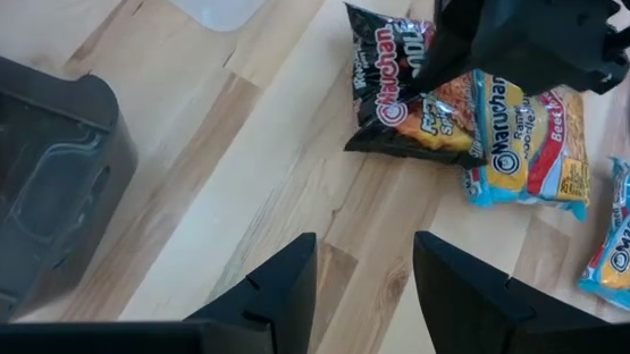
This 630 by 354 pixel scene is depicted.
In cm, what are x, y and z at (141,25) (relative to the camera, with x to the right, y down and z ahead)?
(-13.7, -12.0, 29.8)

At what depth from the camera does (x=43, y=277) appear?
0.610 feet

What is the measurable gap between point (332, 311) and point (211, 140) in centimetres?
16.0

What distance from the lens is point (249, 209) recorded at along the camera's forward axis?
0.281 metres

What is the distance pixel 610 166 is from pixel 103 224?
0.465m

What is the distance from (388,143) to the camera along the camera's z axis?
0.279 meters

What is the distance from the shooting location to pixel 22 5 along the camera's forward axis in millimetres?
281

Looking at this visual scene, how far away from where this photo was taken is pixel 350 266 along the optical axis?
286 mm

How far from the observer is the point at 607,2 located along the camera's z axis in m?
0.174

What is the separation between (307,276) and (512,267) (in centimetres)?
29.8

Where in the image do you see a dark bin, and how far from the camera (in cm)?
[32,182], 25.4 cm

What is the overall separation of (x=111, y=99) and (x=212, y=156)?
8.7 centimetres

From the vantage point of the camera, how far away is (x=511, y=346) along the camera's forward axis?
2.24 inches

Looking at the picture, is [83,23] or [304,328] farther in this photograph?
[83,23]

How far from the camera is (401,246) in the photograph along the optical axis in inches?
11.76

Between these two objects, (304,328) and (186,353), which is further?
(304,328)

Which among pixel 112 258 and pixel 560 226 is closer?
pixel 112 258

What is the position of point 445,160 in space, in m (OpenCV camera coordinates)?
(0.111, -0.014, 0.308)
